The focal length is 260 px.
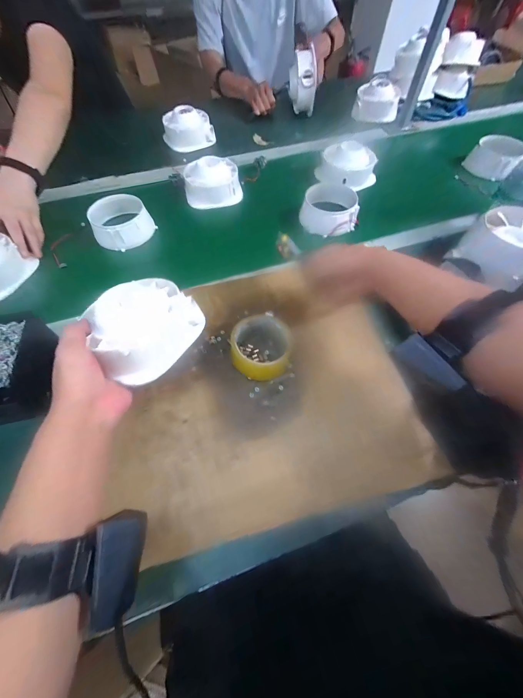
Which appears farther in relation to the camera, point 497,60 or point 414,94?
point 497,60

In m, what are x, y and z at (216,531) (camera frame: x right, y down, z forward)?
(-0.052, 0.211, 0.304)

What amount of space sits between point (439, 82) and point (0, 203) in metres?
1.264

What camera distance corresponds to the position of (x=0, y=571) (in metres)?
0.177

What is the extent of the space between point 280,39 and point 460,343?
1.366 metres

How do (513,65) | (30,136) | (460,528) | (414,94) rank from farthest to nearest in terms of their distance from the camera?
(513,65) > (414,94) > (460,528) > (30,136)

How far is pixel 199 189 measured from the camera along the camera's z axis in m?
0.624

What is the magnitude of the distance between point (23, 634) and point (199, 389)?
26.4cm

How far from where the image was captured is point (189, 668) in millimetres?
363

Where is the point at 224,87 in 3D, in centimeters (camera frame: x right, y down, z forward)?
(-12.7, -88.9, 89.1)

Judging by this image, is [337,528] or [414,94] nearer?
[337,528]

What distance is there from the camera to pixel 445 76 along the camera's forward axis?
0.830m

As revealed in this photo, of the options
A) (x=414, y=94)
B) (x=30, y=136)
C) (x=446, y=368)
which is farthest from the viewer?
(x=414, y=94)

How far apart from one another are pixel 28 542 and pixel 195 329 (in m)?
0.235

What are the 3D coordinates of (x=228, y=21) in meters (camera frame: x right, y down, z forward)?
(-0.118, -1.175, 0.941)

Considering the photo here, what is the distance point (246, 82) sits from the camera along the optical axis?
870 mm

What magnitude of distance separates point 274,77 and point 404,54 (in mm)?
516

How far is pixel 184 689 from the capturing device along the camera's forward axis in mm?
361

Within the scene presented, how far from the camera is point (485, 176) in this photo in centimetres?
67.8

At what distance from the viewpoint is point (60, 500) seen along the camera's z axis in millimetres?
206

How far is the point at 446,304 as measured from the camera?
0.276 meters

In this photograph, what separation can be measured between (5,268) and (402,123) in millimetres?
1099
